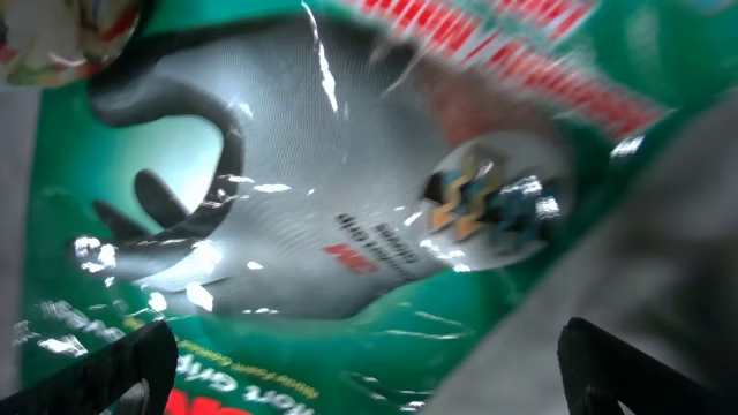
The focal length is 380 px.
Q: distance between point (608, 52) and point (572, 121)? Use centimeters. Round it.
roughly 2 cm

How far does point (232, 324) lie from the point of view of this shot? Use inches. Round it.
Looks like 6 in.

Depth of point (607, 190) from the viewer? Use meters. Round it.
0.12 m.

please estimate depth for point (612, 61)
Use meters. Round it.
0.10 m.

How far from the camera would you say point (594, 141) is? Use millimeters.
Depth: 111 mm.

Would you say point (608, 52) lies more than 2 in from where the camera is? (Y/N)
Y

